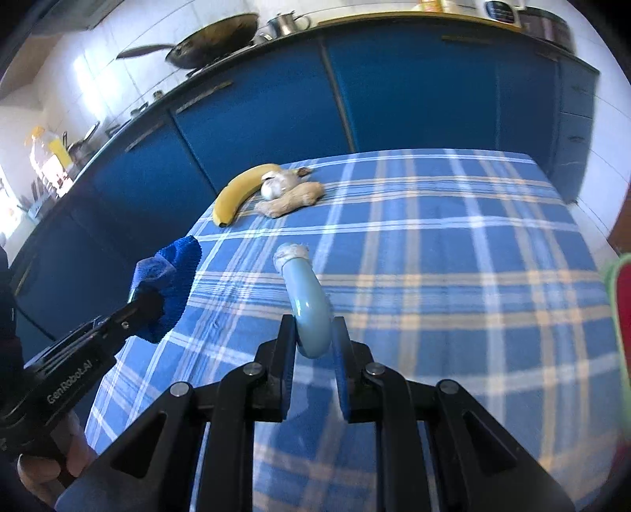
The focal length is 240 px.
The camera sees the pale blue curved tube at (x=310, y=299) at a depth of 11.8 cm.
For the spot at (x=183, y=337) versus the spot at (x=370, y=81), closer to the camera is the spot at (x=183, y=337).
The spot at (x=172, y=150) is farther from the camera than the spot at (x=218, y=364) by 30.7 cm.
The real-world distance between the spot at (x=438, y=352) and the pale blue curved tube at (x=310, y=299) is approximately 9.9 cm.
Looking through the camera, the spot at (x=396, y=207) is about 24.6 cm away.
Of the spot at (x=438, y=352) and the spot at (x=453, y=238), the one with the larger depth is the spot at (x=453, y=238).
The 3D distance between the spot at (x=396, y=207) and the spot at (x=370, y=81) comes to 39.0 cm.
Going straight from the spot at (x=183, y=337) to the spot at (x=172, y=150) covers 50.6 cm.
